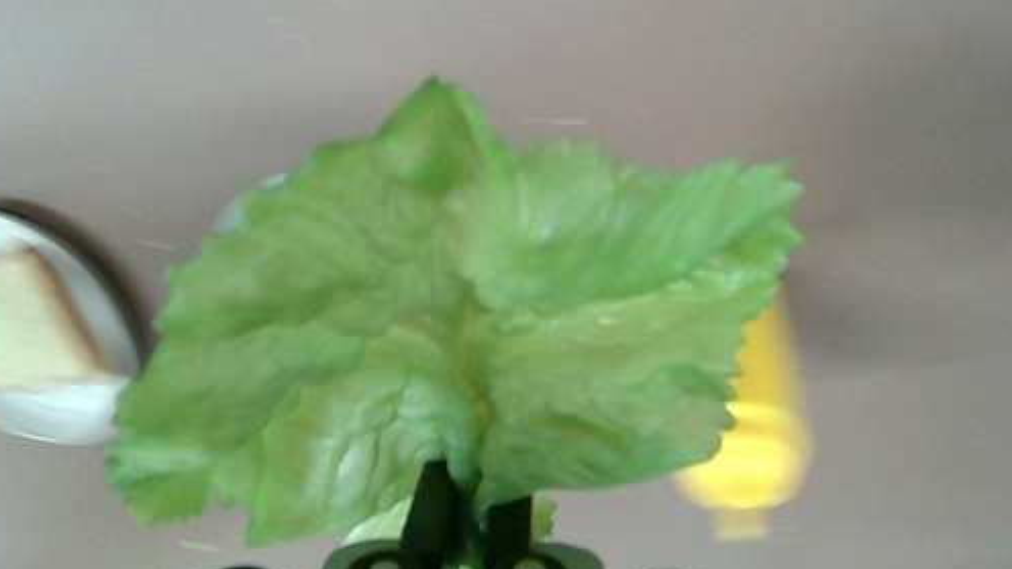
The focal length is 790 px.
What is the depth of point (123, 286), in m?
0.56
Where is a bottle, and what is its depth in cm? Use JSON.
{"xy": [753, 437], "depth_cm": 31.8}
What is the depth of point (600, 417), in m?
0.15
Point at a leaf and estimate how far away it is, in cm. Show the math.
Location: (458, 325)
Edges: (173, 271), (732, 409)
Span in the image = √((732 - 173)² + (409 - 271)²) = 576 px
True span ≈ 11.4 cm
Depth = focal length · true span / span in the image = 790 · 11.4 / 576 = 15.6 cm
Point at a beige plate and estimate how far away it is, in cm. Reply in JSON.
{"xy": [70, 398], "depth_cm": 60.5}
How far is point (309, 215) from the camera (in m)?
0.15
